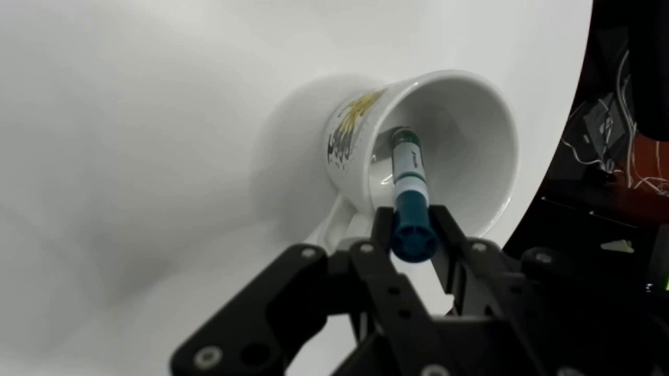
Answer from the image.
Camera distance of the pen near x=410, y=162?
I'd estimate 19.5 cm.

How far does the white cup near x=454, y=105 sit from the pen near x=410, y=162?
I get 5.0 cm.

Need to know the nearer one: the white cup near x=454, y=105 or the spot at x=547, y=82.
The white cup near x=454, y=105 is the nearer one.

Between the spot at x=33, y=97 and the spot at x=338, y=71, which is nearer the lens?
The spot at x=33, y=97 is closer to the camera.

